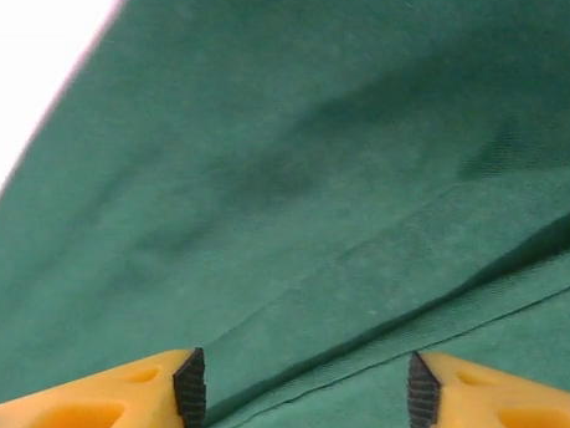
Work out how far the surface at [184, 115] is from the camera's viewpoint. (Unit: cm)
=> Approximately 14.9 centimetres
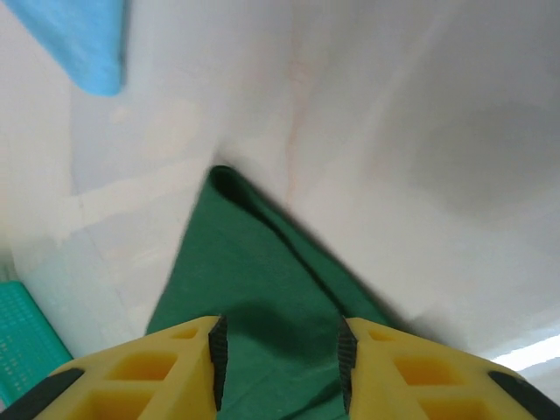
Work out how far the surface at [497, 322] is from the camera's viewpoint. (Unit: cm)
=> Approximately 12.0 centimetres
